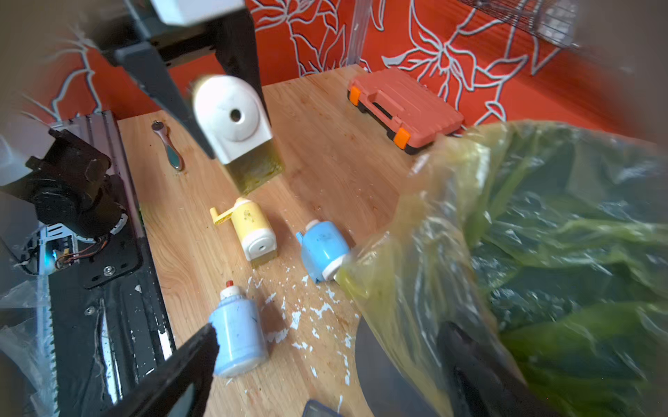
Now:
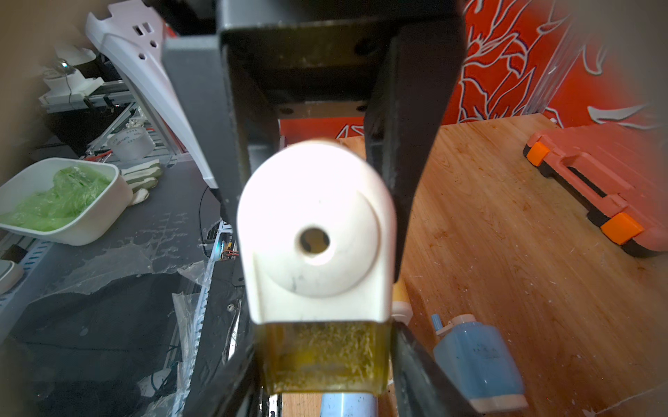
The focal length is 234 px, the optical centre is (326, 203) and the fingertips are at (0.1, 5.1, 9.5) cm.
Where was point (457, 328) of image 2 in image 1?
[308, 231]
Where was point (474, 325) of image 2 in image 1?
[317, 224]
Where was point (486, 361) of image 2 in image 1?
[324, 243]
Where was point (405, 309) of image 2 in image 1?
[268, 234]
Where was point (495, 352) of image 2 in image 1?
[330, 235]
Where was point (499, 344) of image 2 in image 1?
[332, 230]
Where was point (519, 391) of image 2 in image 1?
[346, 252]
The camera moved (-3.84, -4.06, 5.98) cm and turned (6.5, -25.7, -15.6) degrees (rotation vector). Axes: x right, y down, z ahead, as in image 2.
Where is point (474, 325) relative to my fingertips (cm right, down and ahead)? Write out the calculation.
In image 1: (317, 224)
Lens distortion: small, but non-square pixels can throw off triangulation
Depth ≈ 25.4 cm
Right of the camera ≈ 16.1 cm
Down from the camera ≈ 12.4 cm
From the fingertips = (right, down, depth) - fingertips = (16.1, 12.4, 25.4) - (0.1, 5.1, 9.5) = (16.0, 7.3, 15.9) cm
If I closed now, would that point be between the fingertips? no
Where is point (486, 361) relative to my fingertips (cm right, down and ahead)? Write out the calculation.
In image 1: (324, 243)
Lens distortion: small, but non-square pixels can throw off triangulation
Depth ≈ 22.8 cm
Right of the camera ≈ 15.6 cm
Down from the camera ≈ 14.4 cm
From the fingertips = (right, down, depth) - fingertips = (15.6, 14.4, 22.8) - (0.1, 5.1, 9.5) = (15.5, 9.3, 13.3) cm
If I closed now, would that point be between the fingertips? no
